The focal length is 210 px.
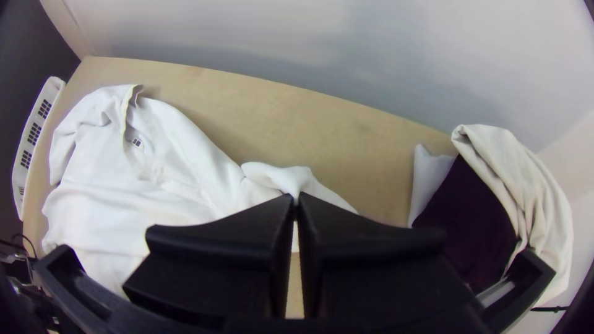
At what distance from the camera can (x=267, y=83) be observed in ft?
1.046

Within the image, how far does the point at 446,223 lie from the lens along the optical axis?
0.171 m

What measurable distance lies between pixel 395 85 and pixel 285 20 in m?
0.251

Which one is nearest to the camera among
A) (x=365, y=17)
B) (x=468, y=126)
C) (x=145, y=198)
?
(x=468, y=126)

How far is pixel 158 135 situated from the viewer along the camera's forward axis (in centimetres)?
25.7

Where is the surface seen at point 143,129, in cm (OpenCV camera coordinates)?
(-23.4, -1.9, 26.2)

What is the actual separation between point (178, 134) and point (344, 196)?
0.756 feet

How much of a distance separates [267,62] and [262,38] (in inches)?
2.70

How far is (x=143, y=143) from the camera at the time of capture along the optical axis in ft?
0.827

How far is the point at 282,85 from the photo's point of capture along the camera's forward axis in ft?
1.041

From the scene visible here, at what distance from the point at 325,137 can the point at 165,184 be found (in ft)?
0.724

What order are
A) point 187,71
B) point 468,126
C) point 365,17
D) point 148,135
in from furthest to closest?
point 187,71, point 365,17, point 148,135, point 468,126

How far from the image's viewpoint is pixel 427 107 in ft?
1.333

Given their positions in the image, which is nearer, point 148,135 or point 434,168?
point 434,168

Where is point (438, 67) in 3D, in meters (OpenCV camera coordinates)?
(0.258, -0.136, 0.310)

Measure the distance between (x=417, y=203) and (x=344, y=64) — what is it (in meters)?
0.293

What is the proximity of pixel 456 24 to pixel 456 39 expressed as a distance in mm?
30

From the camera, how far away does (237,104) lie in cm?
30.4

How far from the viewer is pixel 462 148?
0.176m

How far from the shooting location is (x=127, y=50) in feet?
1.807

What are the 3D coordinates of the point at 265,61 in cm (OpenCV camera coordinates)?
(-7.4, -18.3, 45.8)

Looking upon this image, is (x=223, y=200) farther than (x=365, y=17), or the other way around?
(x=365, y=17)

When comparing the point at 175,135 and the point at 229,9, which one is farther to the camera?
the point at 229,9
